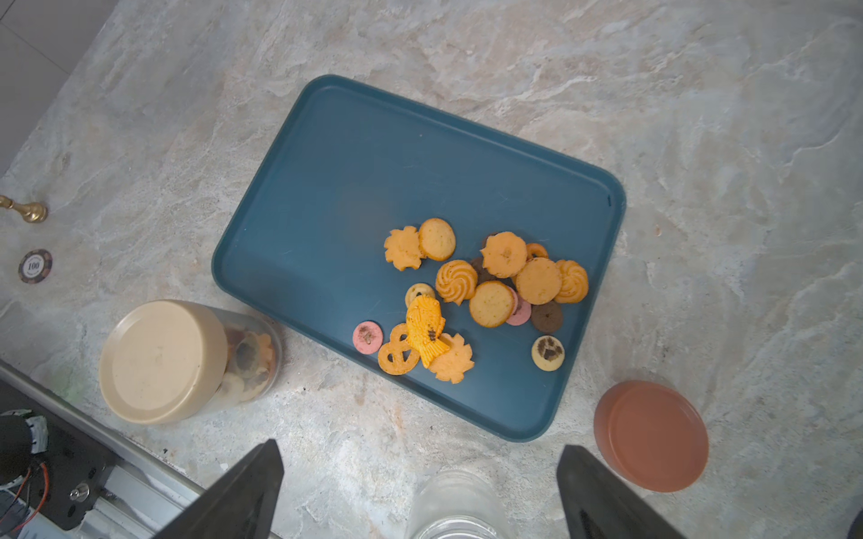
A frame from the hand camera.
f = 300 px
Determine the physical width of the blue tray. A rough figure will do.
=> Around 11 in, I'd say.
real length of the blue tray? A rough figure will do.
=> 15 in or so.
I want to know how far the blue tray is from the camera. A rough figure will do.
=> It's 14 in away.
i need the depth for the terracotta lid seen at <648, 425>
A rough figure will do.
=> Approximately 10 in.
